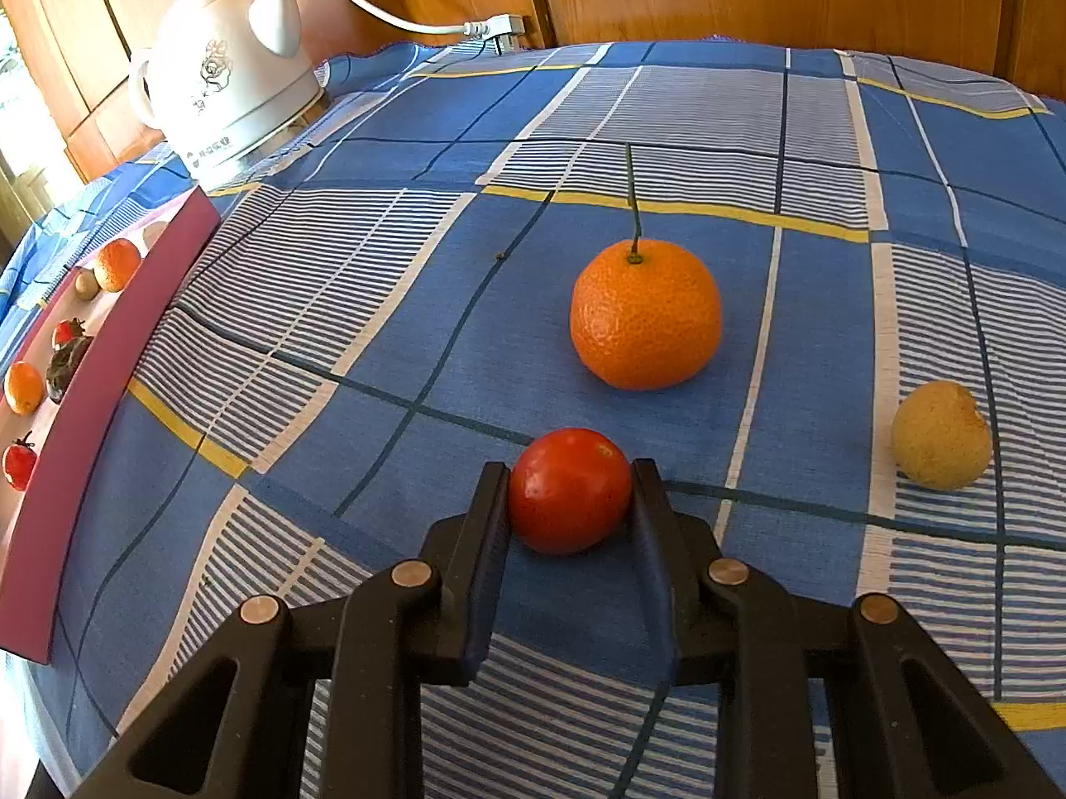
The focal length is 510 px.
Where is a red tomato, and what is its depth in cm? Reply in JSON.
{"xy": [571, 490], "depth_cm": 10.3}
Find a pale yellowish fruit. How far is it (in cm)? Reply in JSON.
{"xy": [943, 436], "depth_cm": 9.3}
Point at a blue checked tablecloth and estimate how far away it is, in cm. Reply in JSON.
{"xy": [992, 227], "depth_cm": 15.3}
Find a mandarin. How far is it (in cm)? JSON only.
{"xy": [647, 316], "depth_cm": 12.4}
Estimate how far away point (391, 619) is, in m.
0.066
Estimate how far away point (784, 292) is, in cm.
15.5
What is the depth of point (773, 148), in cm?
20.9
